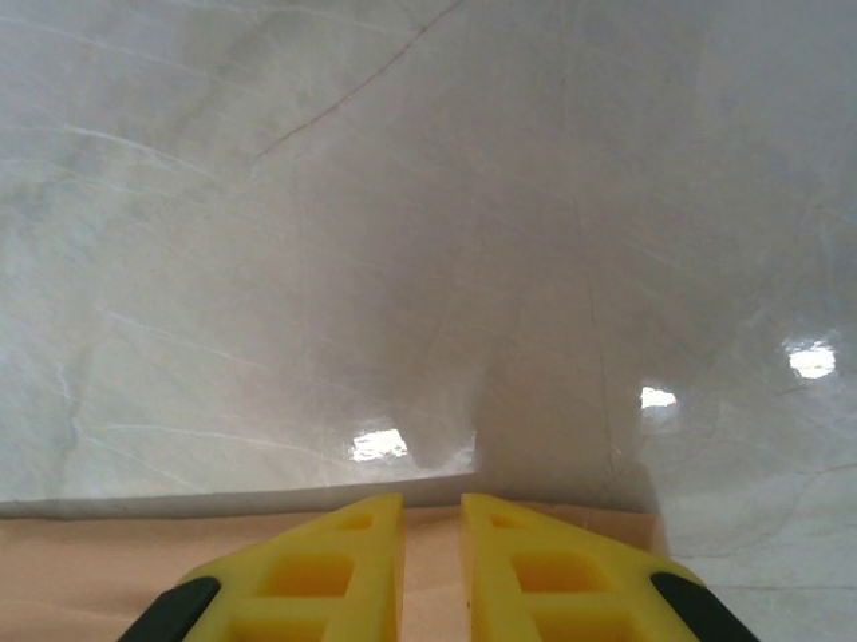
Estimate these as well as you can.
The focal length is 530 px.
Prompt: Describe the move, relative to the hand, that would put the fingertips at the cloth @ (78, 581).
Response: left 9.4 centimeters, down 5.2 centimeters, forward 2.7 centimeters

